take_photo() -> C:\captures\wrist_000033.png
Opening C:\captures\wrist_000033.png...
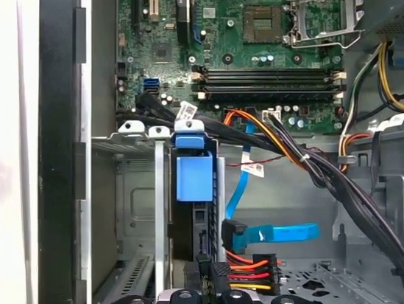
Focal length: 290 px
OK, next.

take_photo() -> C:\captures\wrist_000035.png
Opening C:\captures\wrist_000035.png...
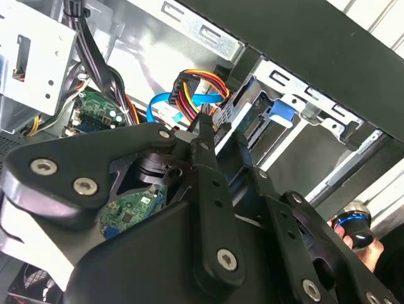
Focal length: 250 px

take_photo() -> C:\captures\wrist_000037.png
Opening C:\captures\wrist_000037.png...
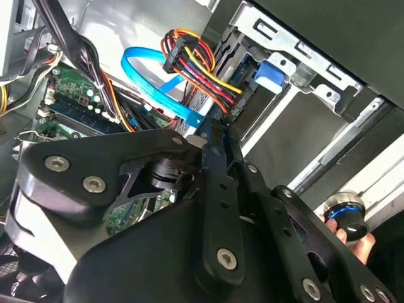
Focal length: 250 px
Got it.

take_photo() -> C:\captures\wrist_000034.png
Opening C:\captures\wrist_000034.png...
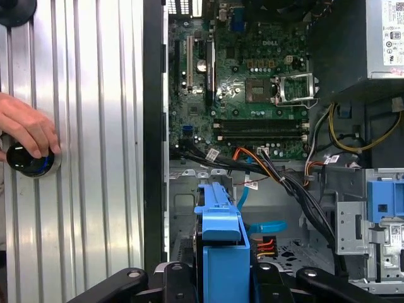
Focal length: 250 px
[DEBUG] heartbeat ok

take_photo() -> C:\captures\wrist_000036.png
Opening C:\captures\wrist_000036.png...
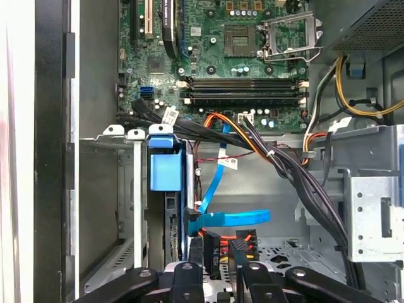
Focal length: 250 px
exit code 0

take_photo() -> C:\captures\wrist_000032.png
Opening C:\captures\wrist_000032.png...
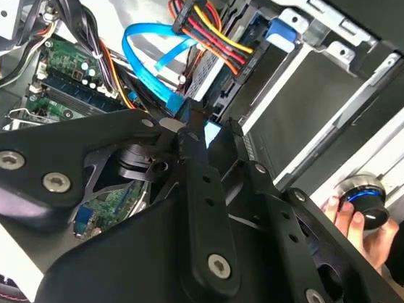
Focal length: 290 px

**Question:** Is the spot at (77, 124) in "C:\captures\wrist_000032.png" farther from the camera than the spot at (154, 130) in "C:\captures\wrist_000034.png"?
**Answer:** No.

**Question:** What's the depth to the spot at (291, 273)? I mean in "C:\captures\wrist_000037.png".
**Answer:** 2.7 inches.

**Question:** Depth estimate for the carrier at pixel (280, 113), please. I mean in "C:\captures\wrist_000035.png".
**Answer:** 6.5 inches.

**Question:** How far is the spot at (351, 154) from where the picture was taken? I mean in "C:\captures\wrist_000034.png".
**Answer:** 16.9 inches.

